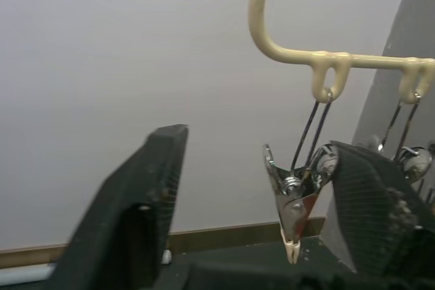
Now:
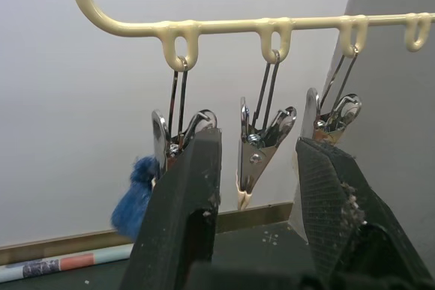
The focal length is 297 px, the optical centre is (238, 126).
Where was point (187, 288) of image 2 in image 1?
on the gripper
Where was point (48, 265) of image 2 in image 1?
hidden
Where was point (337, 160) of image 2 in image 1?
on the gripper
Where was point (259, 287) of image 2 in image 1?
on the gripper
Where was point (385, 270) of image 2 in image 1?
on the gripper
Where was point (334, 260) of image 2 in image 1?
on the gripper
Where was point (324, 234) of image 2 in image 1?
on the gripper
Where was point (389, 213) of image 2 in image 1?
on the gripper
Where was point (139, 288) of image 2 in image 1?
on the gripper
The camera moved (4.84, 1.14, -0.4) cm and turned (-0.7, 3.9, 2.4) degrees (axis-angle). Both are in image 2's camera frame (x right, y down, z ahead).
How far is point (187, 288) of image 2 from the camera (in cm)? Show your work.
In image 1: it moves with the camera, so can't triangulate
Depth by eye ≈ 4.8 cm
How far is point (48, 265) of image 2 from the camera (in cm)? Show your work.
In image 1: hidden, so can't triangulate
Depth by eye ≈ 81.5 cm
